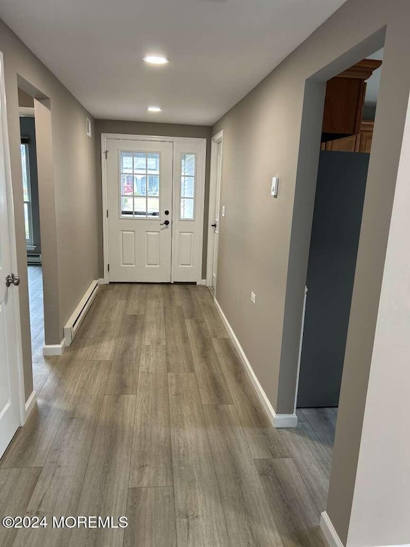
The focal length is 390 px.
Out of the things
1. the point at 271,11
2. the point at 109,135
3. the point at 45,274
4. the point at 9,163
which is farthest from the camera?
the point at 109,135

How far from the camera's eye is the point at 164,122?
529cm

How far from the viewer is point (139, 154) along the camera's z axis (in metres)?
5.47

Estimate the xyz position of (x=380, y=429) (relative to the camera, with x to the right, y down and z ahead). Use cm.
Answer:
(68, 61, 152)

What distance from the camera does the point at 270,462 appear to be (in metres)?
2.21

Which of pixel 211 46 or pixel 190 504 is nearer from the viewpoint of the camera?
pixel 190 504

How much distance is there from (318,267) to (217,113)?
8.61ft

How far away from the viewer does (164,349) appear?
365cm

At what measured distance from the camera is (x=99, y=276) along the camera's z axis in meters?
5.76

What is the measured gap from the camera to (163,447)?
2.29 metres

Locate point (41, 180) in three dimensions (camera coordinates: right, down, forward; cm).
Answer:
(-132, -75, 315)

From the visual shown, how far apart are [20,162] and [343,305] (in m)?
2.27

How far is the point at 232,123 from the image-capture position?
4102 mm

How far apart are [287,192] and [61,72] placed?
2004 mm

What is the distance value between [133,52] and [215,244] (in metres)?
3.13

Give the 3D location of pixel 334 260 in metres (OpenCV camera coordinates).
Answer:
(0.86, -0.08, 2.57)

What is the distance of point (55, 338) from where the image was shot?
11.2 feet

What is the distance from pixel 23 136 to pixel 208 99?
4.45m

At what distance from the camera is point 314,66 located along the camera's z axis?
2.01 meters

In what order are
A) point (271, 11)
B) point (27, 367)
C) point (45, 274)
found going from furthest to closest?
point (45, 274) > point (27, 367) > point (271, 11)

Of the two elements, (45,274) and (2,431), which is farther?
(45,274)

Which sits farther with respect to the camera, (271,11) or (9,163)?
(9,163)

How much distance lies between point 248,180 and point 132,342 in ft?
6.11
